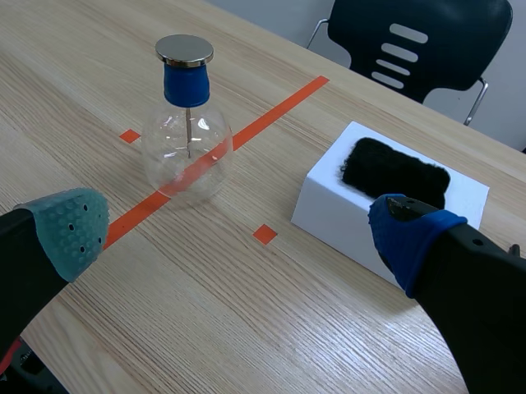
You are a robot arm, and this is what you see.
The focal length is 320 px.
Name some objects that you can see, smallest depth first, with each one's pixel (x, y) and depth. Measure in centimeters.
clear glass jar: [186, 142]; 29.4 cm
white box: [335, 213]; 30.2 cm
black fuzzy brush: [373, 167]; 30.5 cm
black chair: [413, 48]; 90.4 cm

